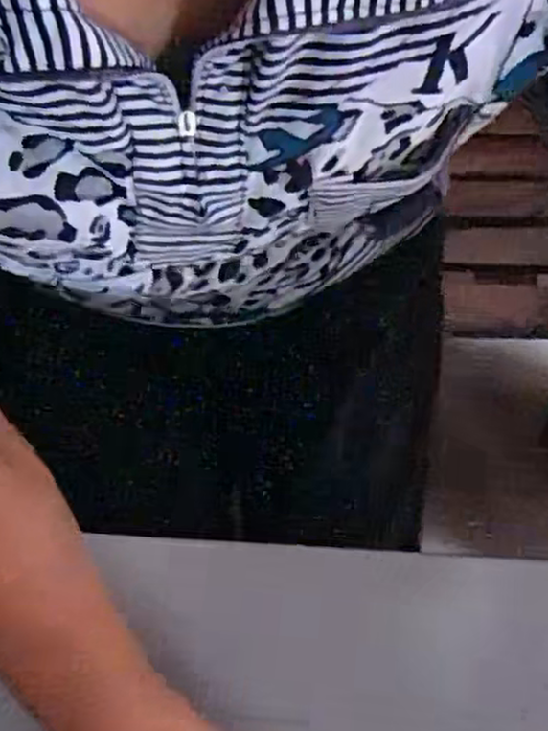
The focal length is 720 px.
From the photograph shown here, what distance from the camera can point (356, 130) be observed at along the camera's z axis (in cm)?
25.6

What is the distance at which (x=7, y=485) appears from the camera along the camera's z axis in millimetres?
326

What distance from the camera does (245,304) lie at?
0.45 m

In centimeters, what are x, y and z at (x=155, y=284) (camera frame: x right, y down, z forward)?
(-5.8, -4.0, 35.9)

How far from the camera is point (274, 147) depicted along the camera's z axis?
260mm

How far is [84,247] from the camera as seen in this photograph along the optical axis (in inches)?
10.98

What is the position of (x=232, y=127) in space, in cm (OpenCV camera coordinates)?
(-1.4, -8.3, 25.3)

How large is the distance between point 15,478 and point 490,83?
260 millimetres

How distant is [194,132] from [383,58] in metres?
0.07

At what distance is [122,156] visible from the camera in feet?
0.82

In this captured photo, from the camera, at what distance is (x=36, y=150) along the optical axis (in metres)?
0.25

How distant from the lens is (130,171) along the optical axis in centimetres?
25.4

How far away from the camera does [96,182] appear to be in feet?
0.86

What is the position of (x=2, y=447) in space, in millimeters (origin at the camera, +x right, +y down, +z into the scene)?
(-124, 38, 334)
